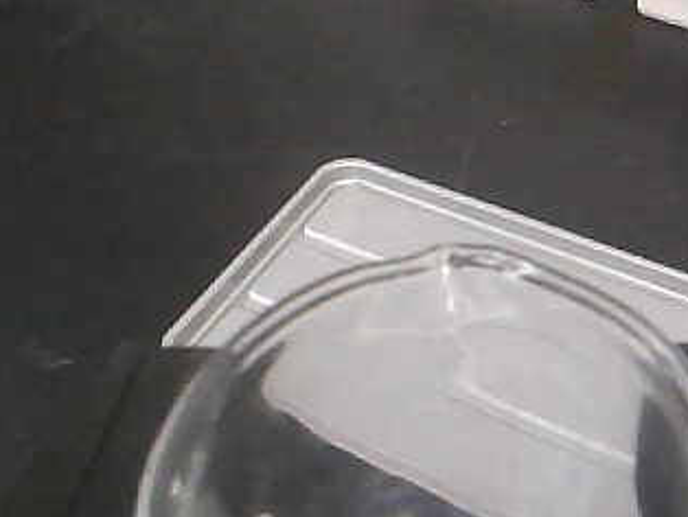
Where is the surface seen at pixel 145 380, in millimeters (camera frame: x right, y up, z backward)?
(-19, -11, -109)

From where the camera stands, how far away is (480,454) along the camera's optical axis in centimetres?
11.6

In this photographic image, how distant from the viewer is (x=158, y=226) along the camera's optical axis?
0.514 m

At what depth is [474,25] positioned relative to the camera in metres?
0.620

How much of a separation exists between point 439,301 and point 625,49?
1.699ft

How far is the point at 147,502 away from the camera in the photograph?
93 millimetres

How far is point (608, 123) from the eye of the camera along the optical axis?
54.9cm

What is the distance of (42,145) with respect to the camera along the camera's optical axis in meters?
0.562

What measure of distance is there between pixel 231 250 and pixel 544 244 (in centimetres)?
14.1

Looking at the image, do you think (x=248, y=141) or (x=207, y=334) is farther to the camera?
(x=248, y=141)

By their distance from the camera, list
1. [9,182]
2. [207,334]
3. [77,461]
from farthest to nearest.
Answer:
[9,182] > [207,334] > [77,461]

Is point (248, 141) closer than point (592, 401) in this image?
No

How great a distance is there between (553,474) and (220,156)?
446 millimetres

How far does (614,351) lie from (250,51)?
52.9 centimetres

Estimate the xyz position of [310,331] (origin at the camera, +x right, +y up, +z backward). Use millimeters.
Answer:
(-3, -7, -113)

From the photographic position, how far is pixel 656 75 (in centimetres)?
57.8

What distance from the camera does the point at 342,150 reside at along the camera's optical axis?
1.787 ft

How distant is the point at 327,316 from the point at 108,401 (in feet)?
0.074

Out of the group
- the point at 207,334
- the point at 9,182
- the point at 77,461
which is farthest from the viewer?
the point at 9,182

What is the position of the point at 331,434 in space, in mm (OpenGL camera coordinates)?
(-1, -18, -114)

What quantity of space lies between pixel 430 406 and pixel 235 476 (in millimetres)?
23

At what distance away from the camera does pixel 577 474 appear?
0.112m

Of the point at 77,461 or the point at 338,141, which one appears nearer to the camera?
the point at 77,461
